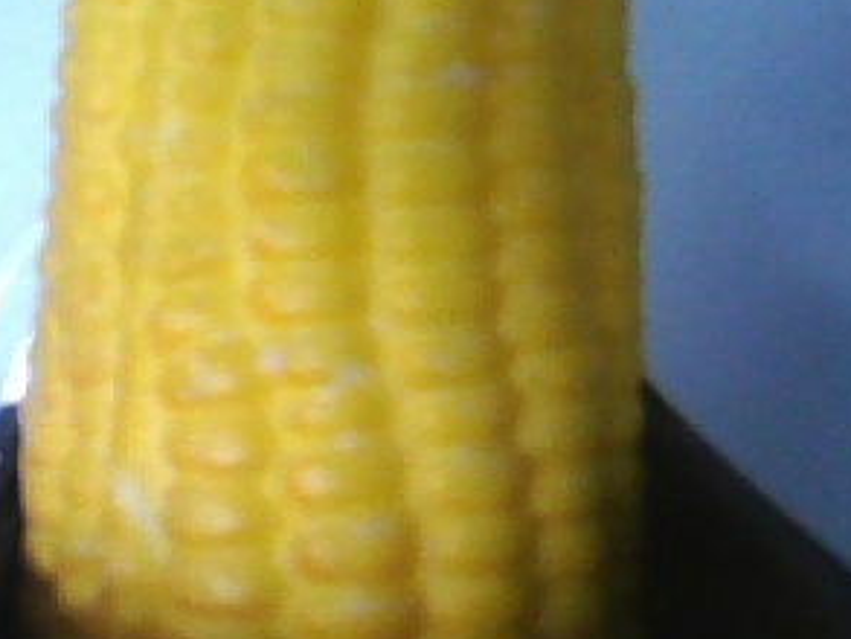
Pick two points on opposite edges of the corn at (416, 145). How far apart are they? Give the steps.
True span ≈ 3.8 cm
Opposite edges: (59, 145), (631, 145)
Apparent span = 631 − 59 = 572 px
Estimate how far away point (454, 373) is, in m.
0.083
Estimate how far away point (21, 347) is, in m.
0.168
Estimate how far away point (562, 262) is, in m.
0.088
